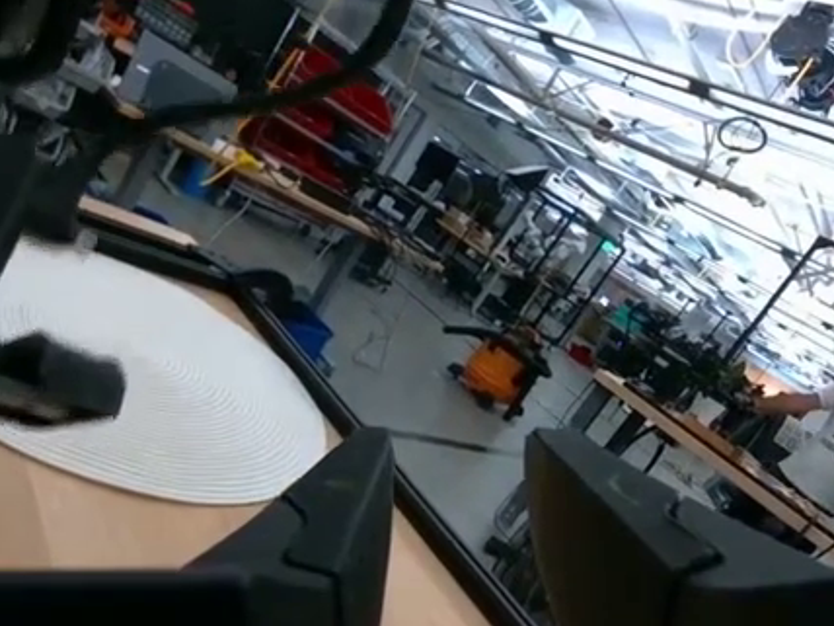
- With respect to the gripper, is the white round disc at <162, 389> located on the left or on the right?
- From what I can see, left.
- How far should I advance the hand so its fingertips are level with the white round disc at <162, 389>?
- About 35.7 centimeters, forward only.
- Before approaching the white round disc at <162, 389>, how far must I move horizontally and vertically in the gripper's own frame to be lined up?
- Move the gripper 19.7 centimeters to the left and 16.2 centimeters down.
